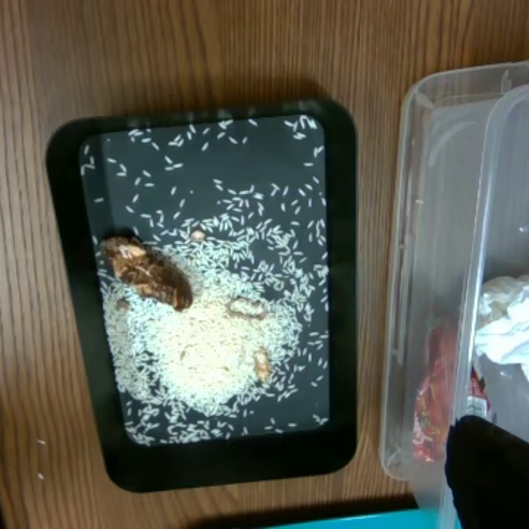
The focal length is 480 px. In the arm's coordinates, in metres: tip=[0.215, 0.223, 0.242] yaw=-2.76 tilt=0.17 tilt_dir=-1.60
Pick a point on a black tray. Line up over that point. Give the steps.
Black tray: pixel (313, 448)
Spot straight below the gripper: (198, 209)
Error right in the picture ≈ 0.093 m
Error up in the picture ≈ -0.200 m
Picture right, in the arm's axes = (cos(yaw), sin(yaw)) = (cos(-2.76), sin(-2.76)) = (-0.928, -0.372)
Picture up, in the arm's axes = (-sin(yaw), cos(yaw)) = (0.372, -0.928)
Move = error right * picture right + error up * picture up = 0.093 * (-0.928, -0.372) + (-0.200) * (0.372, -0.928) = (-0.161, 0.151) m
Goal = tip + move = (0.215, 0.223) + (-0.161, 0.151) = (0.054, 0.374) m
Distance to move = sqrt((-0.161)^2 + 0.151^2) = 0.221 m
Lined up before the move (within 0.02 m)? 0.221 >= 0.02, so no
